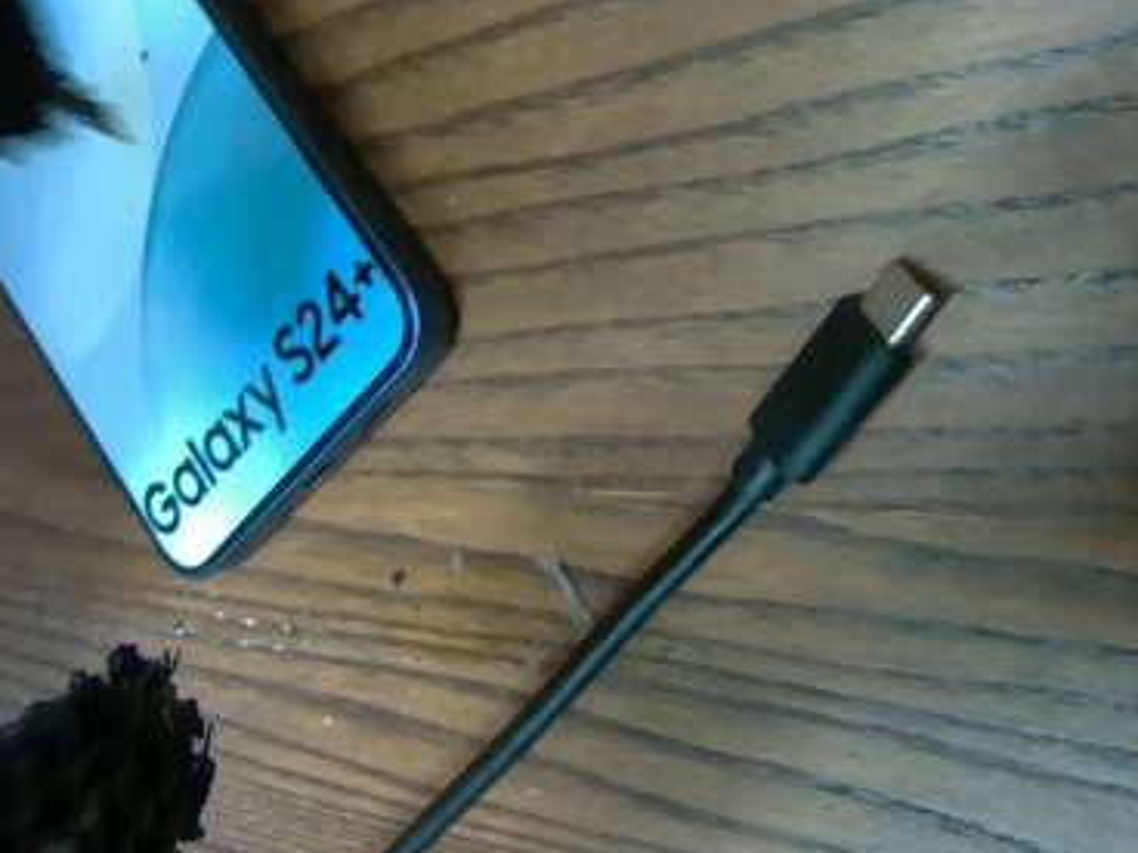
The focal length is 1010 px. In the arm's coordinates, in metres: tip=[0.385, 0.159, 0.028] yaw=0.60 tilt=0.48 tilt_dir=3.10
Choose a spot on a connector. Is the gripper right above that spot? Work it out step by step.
Connector: at (836, 381)
Spot straight below the gripper: (816, 589)
Error right in the image: about 0.003 m
Error up in the image: about 0.028 m
Image right, in the arm's axes = (cos(yaw), sin(yaw)) = (cos(0.60), sin(0.60)) = (0.825, 0.565)
Image up, in the arm's axes = (-sin(yaw), cos(yaw)) = (-0.565, 0.825)
Move = error right * image right + error up * image up = 0.003 * (0.825, 0.565) + 0.028 * (-0.565, 0.825) = (-0.013, 0.025) m
Goal = tip + move = (0.385, 0.159) + (-0.013, 0.025) = (0.372, 0.184) m
Length of the move = sqrt((-0.013)^2 + 0.025^2) = 0.028 m
Lined up (within 0.02 m)? 0.028 >= 0.02, so no
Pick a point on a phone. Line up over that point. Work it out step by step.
Phone: at (211, 267)
Spot straight below the gripper: (816, 589)
Error right in the image: about -0.094 m
Error up in the image: about 0.039 m
Image right, in the arm's axes = (cos(yaw), sin(yaw)) = (cos(0.60), sin(0.60)) = (0.825, 0.565)
Image up, in the arm's axes = (-sin(yaw), cos(yaw)) = (-0.565, 0.825)
Move = error right * image right + error up * image up = -0.094 * (0.825, 0.565) + 0.039 * (-0.565, 0.825) = (-0.100, -0.021) m
Goal = tip + move = (0.385, 0.159) + (-0.100, -0.021) = (0.285, 0.138) m
Length of the move = sqrt((-0.100)^2 + (-0.021)^2) = 0.102 m
Lined up before the move (within 0.02 m)? 0.102 >= 0.02, so no
